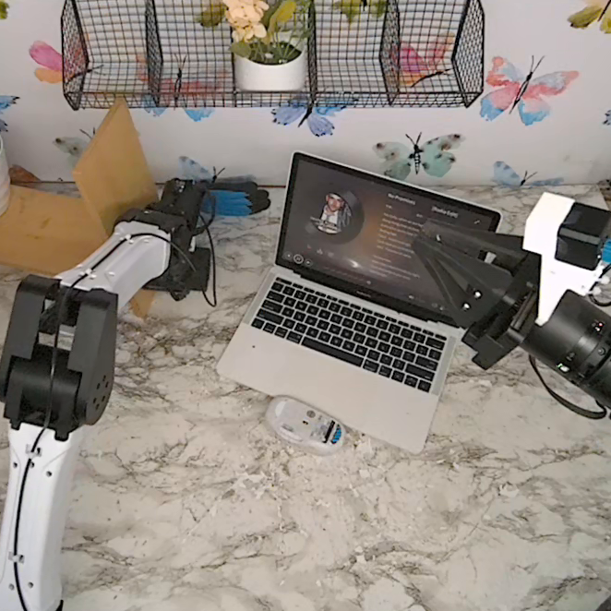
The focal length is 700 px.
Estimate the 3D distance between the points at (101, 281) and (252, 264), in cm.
47.8
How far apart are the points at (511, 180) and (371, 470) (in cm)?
61.4
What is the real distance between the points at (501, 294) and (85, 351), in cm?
35.9
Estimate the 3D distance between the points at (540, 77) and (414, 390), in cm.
53.4
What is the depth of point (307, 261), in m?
1.082
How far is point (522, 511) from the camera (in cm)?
87.7
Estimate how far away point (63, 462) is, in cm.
63.9
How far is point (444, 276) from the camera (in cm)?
53.9
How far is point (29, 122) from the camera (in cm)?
116.9
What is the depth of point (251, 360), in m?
1.011
